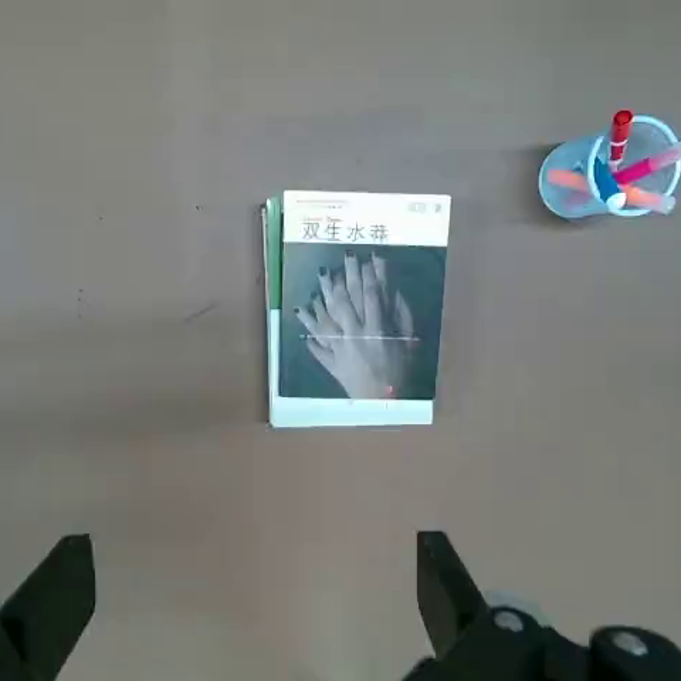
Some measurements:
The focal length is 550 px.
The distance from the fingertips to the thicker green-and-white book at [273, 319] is 425 millimeters.
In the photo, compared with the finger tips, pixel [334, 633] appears lower.
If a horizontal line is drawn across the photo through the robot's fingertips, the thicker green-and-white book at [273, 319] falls above it.
